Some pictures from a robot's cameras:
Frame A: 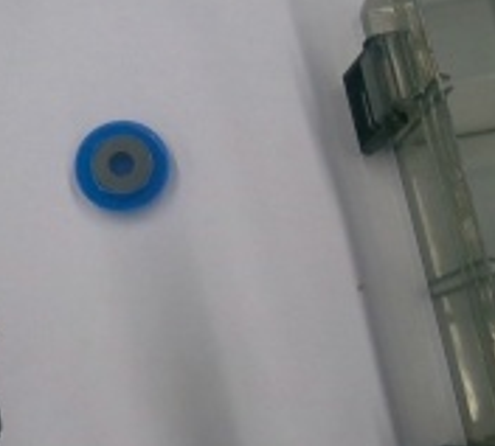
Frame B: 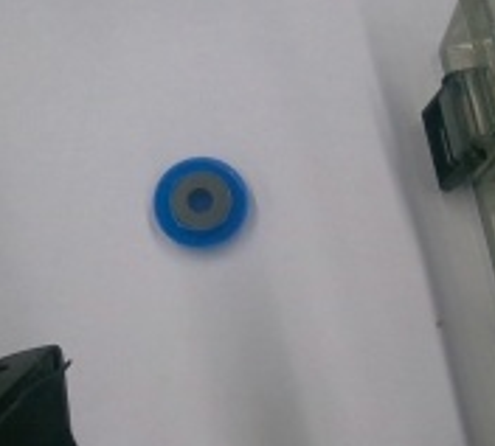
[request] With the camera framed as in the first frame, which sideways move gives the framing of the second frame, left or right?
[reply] Left
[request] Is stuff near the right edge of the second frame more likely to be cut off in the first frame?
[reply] No
